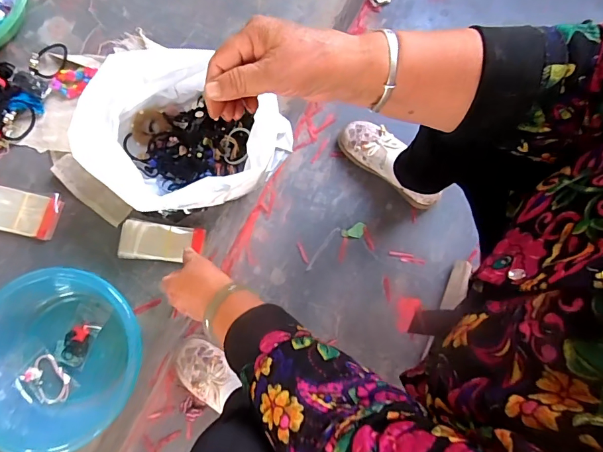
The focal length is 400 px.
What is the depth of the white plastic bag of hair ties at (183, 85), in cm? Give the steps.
Edge pixels: (67, 135), (292, 133)
Real size ~ 32.7 cm
Apparent size = sqrt((292 - 67)**2 + (135 - 133)**2) = 225 px
Distance = focal length * real size / apparent size = 400 * 32.7 / 225 = 58.1 cm
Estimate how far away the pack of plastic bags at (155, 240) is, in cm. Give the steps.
Edge pixels: (119, 237), (202, 249)
Real size ~ 13.2 cm
Apparent size = sqrt((202 - 119)**2 + (249 - 237)**2) = 84 px
Distance = focal length * real size / apparent size = 400 * 13.2 / 84 = 62.9 cm
